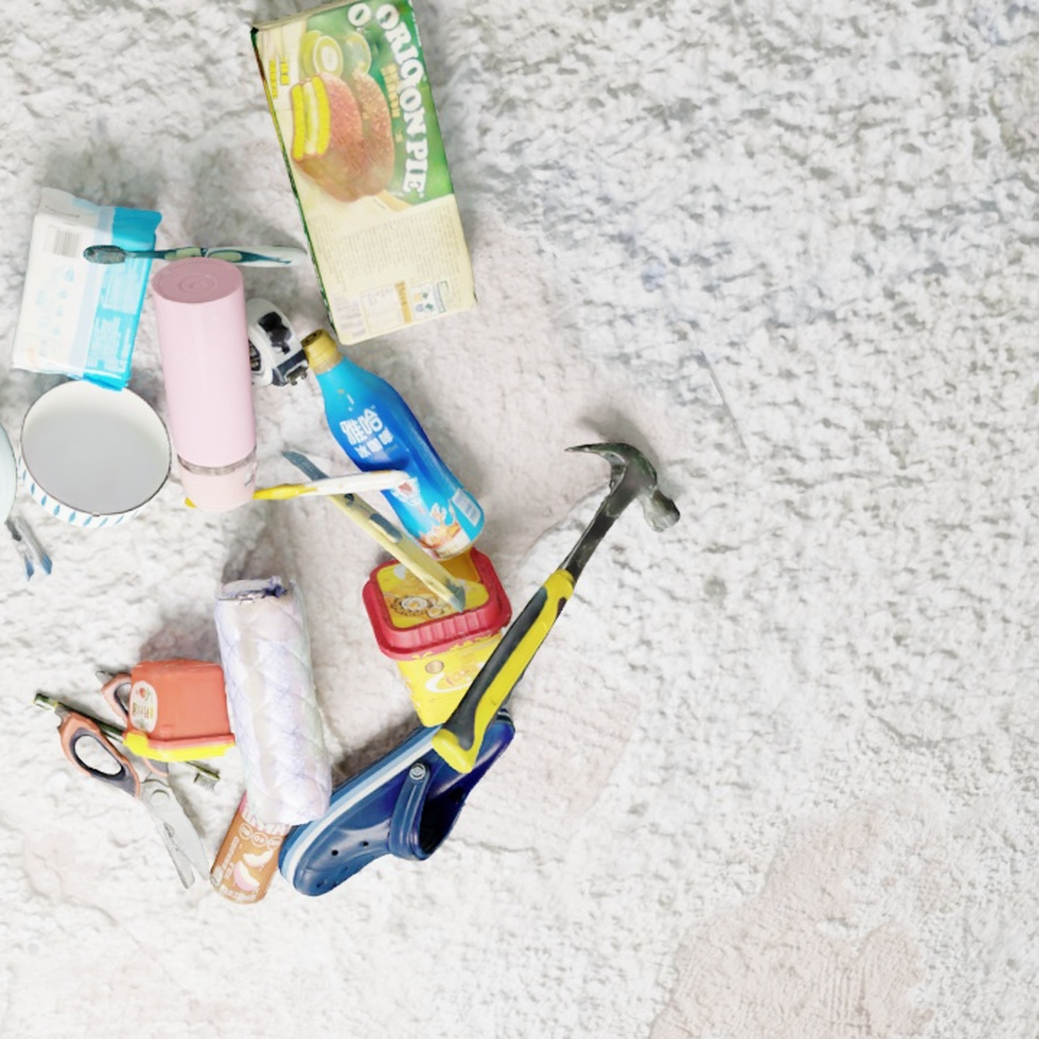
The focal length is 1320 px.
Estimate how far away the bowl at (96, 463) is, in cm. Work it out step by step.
Edges: (20, 454), (171, 454)
Actual span parallel to the image plane ~ 11.8 cm
Span in pixels = 171 - 20 = 151 px
Depth = focal length * actual span / span in pixels = 1320 * 11.8 / 151 = 103.2 cm
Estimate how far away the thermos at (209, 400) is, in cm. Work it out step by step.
Edges: (193, 258), (225, 510)
Actual span parallel to the image plane ~ 19.3 cm
Span in pixels = sqrt((225 - 193)**2 + (510 - 258)**2) = 254 px
Depth = focal length * actual span / span in pixels = 1320 * 19.3 / 254 = 100.3 cm
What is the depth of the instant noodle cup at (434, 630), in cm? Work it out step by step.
Edges: (377, 565), (451, 714)
Actual span parallel to the image plane ~ 14.3 cm
Span in pixels = sqrt((451 - 377)**2 + (714 - 565)**2) = 166 px
Depth = focal length * actual span / span in pixels = 1320 * 14.3 / 166 = 113.7 cm
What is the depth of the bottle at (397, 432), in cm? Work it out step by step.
Edges: (307, 336), (466, 550)
Actual span parallel to the image plane ~ 21.8 cm
Span in pixels = sqrt((466 - 307)**2 + (550 - 336)**2) = 267 px
Depth = focal length * actual span / span in pixels = 1320 * 21.8 / 267 = 107.8 cm
